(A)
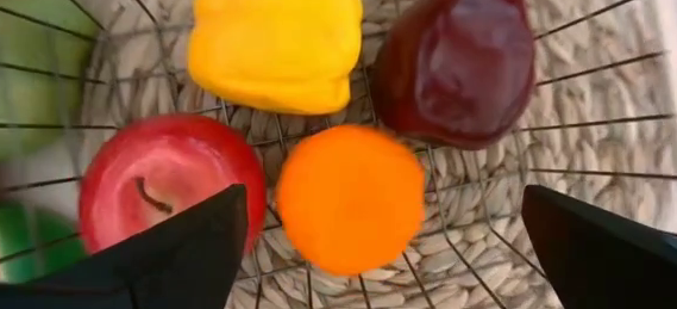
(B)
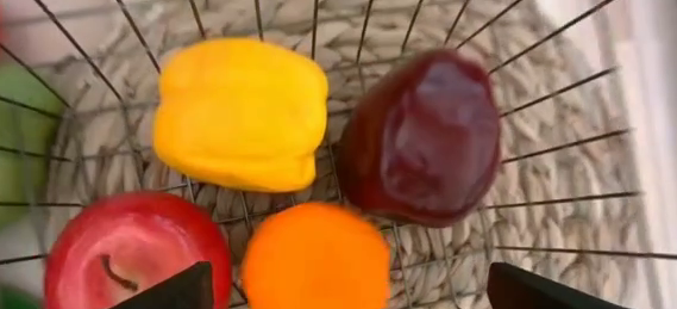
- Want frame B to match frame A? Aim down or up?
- Down
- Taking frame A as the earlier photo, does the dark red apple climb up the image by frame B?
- No
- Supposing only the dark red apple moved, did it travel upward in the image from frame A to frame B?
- No
